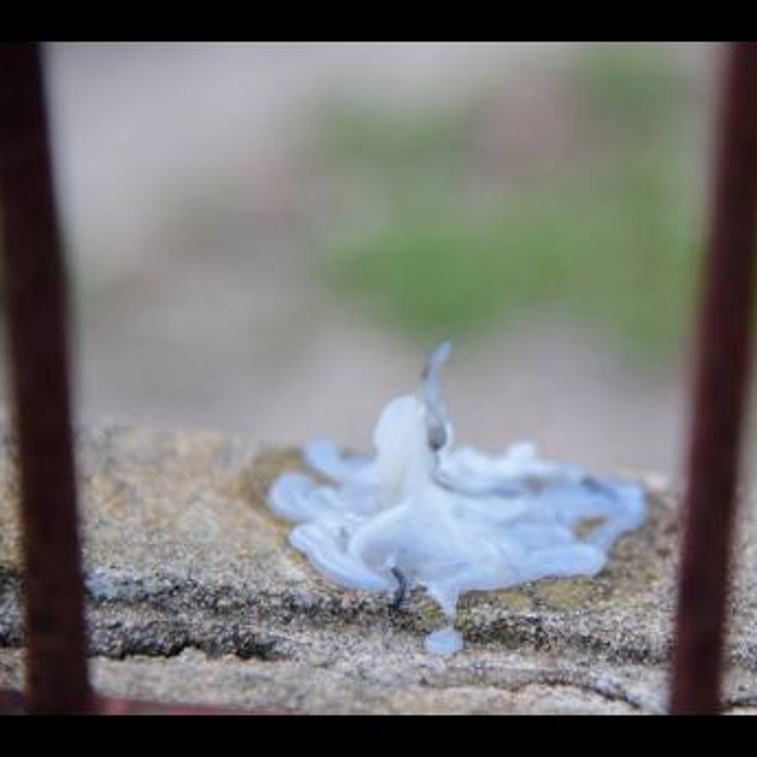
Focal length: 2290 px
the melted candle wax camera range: 58.3cm
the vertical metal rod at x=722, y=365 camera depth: 43.2cm
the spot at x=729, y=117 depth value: 42.4cm
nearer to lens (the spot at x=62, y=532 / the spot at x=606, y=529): The spot at x=62, y=532
